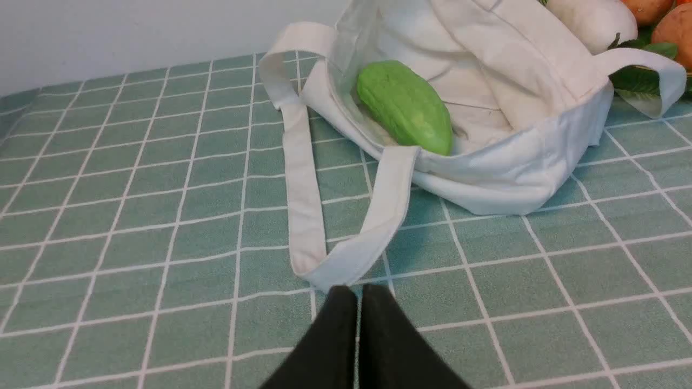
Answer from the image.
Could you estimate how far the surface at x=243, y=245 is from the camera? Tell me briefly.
About 326 mm from the camera.
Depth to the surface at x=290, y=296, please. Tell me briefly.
Somewhere near 289 mm.
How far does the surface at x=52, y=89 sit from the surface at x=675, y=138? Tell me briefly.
About 587 mm, straight-line.
